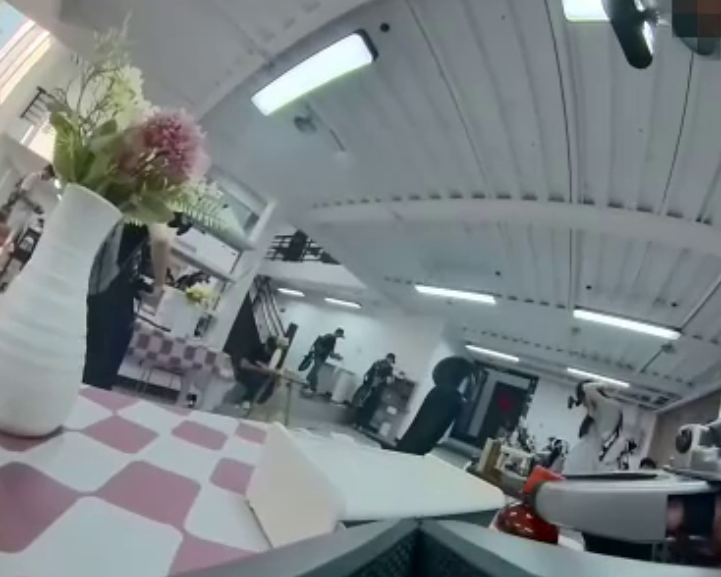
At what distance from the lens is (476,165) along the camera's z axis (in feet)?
7.98

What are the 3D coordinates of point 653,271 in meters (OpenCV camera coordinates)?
(2.803, -0.349, 2.107)

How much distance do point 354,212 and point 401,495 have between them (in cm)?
379.0

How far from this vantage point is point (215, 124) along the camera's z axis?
3.37 meters

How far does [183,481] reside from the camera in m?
0.23

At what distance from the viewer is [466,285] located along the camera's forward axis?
446.9cm

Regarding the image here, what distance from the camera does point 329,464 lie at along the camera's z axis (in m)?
0.21

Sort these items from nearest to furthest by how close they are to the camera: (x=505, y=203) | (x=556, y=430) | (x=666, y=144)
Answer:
(x=666, y=144) < (x=505, y=203) < (x=556, y=430)

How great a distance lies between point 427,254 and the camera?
4.20 meters

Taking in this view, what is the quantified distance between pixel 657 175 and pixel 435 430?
2.29 meters

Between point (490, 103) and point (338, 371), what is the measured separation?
455.6cm

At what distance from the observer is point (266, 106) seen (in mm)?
2282

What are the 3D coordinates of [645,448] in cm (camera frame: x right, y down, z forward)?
(525.5, 273.6, 336.0)

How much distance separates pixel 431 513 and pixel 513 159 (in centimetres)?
259.4

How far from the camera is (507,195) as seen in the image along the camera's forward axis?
252.7cm

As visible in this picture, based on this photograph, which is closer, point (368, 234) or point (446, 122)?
point (446, 122)

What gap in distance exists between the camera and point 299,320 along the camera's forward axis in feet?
20.18

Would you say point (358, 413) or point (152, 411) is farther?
point (358, 413)

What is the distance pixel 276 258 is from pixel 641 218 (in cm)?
620.6

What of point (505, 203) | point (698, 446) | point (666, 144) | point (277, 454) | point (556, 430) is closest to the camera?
point (698, 446)

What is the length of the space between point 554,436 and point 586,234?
394.9 centimetres

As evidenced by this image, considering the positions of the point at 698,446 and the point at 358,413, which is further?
the point at 358,413

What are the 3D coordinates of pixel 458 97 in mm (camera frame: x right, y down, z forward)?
(620, -1389, 1950)
